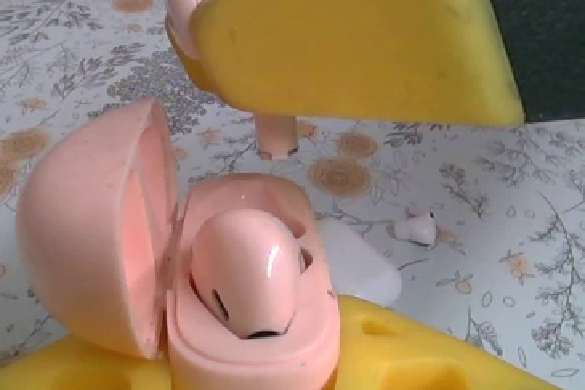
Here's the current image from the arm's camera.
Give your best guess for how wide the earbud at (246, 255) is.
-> 1.3cm
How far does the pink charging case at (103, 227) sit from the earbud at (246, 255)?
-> 1.6cm
